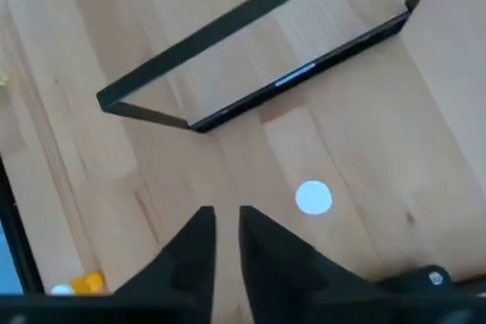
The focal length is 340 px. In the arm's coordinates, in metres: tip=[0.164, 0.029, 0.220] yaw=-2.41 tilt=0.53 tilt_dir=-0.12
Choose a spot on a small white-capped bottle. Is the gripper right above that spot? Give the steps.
Small white-capped bottle: pixel (314, 197)
Where the gripper would land: (295, 188)
Error right in the picture: about 0.018 m
Error up in the picture: about -0.008 m
Picture right, in the arm's axes = (cos(yaw), sin(yaw)) = (cos(-2.41), sin(-2.41)) = (-0.744, -0.668)
Picture up, in the arm's axes = (-sin(yaw), cos(yaw)) = (0.668, -0.744)
Move = error right * picture right + error up * picture up = 0.018 * (-0.744, -0.668) + (-0.008) * (0.668, -0.744) = (-0.019, -0.006) m
Goal = tip + move = (0.164, 0.029) + (-0.019, -0.006) = (0.145, 0.023) m
Distance to move = sqrt((-0.019)^2 + (-0.006)^2) = 0.01992 m
Lined up (within 0.02 m)? 0.01992 < 0.02, so yes
